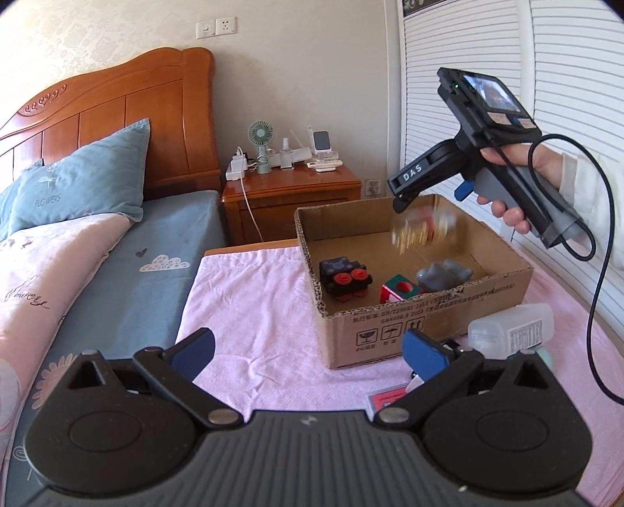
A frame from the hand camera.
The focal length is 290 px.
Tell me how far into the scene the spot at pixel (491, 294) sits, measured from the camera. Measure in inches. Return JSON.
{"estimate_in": 10.2}

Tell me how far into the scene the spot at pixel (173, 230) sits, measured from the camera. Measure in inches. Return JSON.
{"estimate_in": 30.6}

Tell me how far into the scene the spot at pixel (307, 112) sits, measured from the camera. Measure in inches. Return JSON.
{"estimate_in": 46.3}

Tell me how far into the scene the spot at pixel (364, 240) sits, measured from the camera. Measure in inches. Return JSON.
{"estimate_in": 18.4}

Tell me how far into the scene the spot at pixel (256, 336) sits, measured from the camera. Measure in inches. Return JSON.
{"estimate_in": 12.7}

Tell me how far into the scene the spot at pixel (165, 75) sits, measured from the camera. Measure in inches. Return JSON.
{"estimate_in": 34.7}

